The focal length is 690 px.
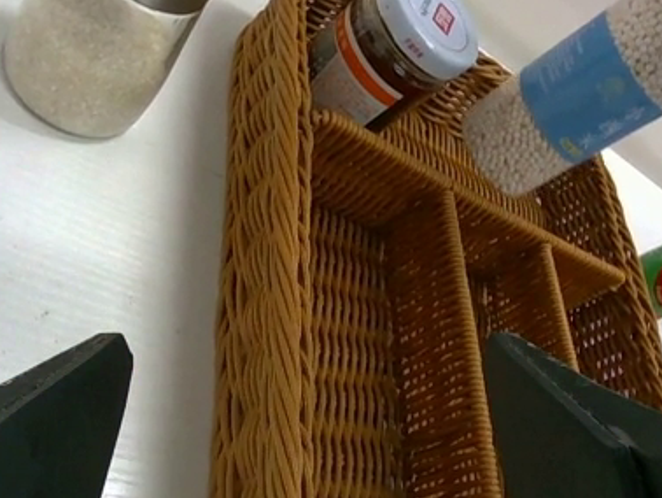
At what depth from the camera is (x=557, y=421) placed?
0.099 m

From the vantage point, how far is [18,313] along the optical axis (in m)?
0.244

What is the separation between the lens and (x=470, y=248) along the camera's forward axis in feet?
1.311

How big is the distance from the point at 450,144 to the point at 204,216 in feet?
0.721

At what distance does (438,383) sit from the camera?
12.47 inches

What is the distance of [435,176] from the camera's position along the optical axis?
34.8 cm

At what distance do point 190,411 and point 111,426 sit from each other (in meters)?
0.136

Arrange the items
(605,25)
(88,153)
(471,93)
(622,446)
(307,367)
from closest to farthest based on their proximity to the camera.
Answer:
(622,446) < (307,367) < (88,153) < (605,25) < (471,93)

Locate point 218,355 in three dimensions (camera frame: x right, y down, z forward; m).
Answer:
(-0.047, 0.045, 0.285)

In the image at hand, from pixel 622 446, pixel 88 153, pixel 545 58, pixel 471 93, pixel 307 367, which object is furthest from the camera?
pixel 471 93

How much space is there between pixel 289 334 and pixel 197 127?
0.484 feet

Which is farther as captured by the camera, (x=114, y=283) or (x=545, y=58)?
(x=545, y=58)

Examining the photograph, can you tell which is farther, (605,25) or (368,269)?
(368,269)

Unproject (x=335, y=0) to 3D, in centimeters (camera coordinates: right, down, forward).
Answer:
(0.2, -13.9, 38.9)

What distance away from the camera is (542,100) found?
34.3 cm

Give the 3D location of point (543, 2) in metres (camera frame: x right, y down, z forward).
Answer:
(0.191, -0.220, 0.618)

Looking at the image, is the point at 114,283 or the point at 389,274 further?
the point at 389,274

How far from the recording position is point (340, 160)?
0.331 m

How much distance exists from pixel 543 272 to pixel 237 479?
224 mm

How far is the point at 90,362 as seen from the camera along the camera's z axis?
12.6 centimetres

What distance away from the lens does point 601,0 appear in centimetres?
61.2

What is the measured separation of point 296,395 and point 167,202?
12.4cm

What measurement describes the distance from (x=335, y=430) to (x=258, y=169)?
122 millimetres
